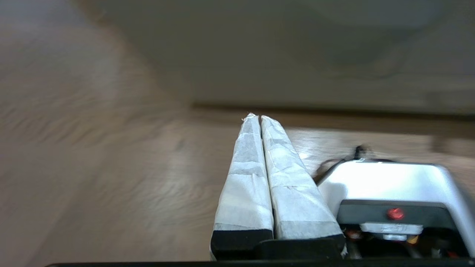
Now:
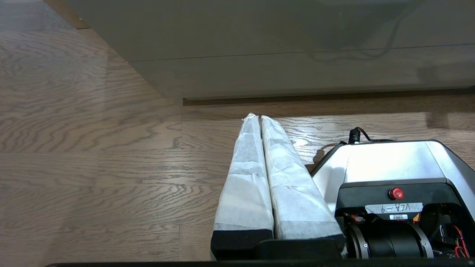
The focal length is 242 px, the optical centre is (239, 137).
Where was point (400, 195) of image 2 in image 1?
[399, 215]
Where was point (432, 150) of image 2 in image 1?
[433, 174]
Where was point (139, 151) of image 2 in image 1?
[143, 151]
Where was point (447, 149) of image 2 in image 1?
[448, 174]
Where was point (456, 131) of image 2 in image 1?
[458, 158]
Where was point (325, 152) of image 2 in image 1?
[326, 167]
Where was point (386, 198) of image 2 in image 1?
[385, 218]
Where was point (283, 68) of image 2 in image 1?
[292, 82]
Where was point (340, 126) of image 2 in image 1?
[342, 142]
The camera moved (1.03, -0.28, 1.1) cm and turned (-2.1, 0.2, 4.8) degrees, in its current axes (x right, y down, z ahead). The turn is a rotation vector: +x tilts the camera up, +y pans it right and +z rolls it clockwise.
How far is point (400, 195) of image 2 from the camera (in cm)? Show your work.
Match in image 1: (399, 215)
Lens distortion: small
Corrected for the turn = (399, 215) rotated by (2.1, -0.2, -4.8) degrees = (402, 192)
Disparity in y = 192 - 195 = -3 px, too small to triangulate
Estimated depth ≈ 56.9 cm
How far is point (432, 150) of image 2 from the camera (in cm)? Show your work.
Match in image 1: (433, 174)
Lens distortion: small
Corrected for the turn = (433, 174) rotated by (2.1, -0.2, -4.8) degrees = (433, 149)
Disparity in x = 433 - 432 = 1 px, too small to triangulate
Estimated depth ≈ 59.0 cm
